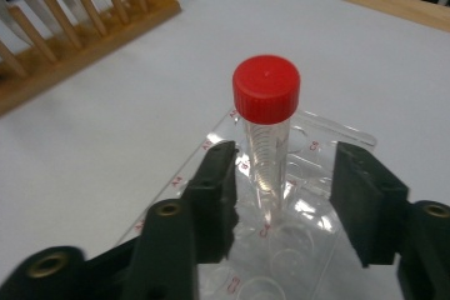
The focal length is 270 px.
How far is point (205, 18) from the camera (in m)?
0.350
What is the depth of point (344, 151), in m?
0.097
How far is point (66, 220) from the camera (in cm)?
19.4
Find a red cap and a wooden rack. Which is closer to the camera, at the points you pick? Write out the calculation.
Red cap: pixel (266, 74), depth ≈ 8.1 cm
Wooden rack: pixel (31, 70), depth ≈ 27.9 cm
Compare the depths: 8.1 < 27.9
Closer: red cap
